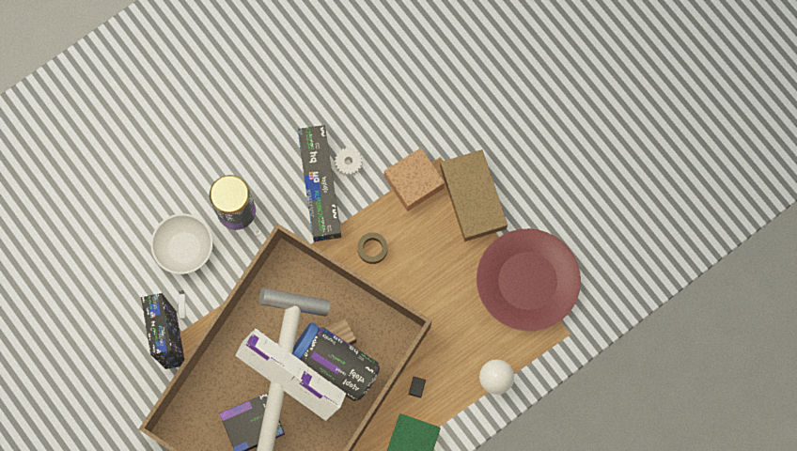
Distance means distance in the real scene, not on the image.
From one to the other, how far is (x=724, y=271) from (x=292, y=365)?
137.7 cm

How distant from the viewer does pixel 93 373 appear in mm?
2544

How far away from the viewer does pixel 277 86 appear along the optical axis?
2.658 meters

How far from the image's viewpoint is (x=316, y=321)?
256.2cm

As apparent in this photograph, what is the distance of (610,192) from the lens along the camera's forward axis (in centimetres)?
261.9

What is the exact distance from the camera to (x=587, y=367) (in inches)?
134.34

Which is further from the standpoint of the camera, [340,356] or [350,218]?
[350,218]

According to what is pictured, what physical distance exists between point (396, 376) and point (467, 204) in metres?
0.320

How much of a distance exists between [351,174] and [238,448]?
49.5 cm

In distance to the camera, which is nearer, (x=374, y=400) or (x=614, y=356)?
(x=374, y=400)

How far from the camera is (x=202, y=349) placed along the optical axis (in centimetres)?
251.8

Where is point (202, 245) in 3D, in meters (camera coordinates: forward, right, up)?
(2.586, -0.329, -0.034)

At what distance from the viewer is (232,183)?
2.492 meters

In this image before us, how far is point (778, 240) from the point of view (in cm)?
348.0

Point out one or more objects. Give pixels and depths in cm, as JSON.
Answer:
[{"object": "hammer", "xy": [288, 345], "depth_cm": 243.7}]

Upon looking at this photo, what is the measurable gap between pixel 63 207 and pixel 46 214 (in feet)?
0.101

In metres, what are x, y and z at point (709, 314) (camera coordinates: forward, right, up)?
(3.441, 0.693, -0.198)
